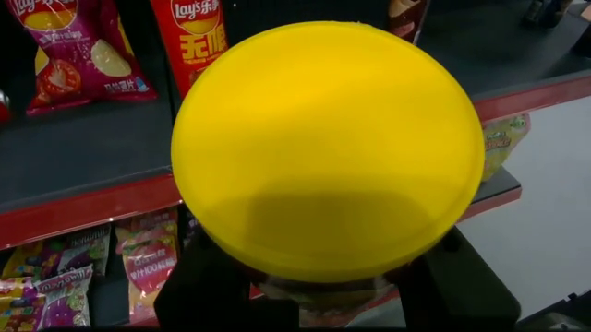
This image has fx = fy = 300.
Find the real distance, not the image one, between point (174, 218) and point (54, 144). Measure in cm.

It comes to 40.6 centimetres.

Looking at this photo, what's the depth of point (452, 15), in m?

0.656 metres or so.

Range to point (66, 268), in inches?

The camera is 25.9 inches from point (66, 268).

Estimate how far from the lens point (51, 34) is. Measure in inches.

Somewhere near 14.3 inches.

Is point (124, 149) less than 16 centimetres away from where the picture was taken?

no

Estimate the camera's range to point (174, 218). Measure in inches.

Maybe 29.4 inches.

